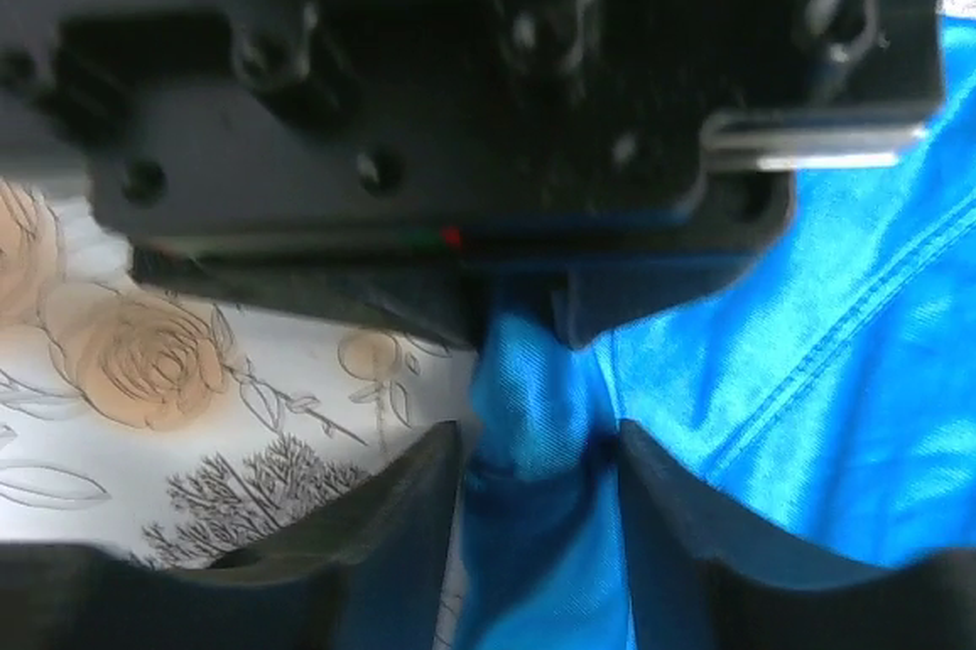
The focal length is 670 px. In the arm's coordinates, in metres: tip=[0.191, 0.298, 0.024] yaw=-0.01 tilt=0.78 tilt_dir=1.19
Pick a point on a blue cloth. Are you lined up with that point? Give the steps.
Blue cloth: pixel (880, 387)
Where the gripper would land if lowered vertically: (534, 437)
Error right in the picture ≈ 0.114 m
Error up in the picture ≈ 0.001 m
Picture right, in the arm's axes = (cos(yaw), sin(yaw)) = (cos(-0.01), sin(-0.01)) = (1.000, -0.010)
Picture up, in the arm's axes = (-sin(yaw), cos(yaw)) = (0.010, 1.000)
Move = error right × picture right + error up × picture up = 0.114 × (1.000, -0.010) + 0.001 × (0.010, 1.000) = (0.114, 0.000) m
New position = tip + move = (0.191, 0.298) + (0.114, 0.000) = (0.305, 0.298) m
Distance to move = √(0.114² + 0.000²) = 0.114 m
Lined up (within 0.02 m)? 0.114 ≥ 0.02, so no
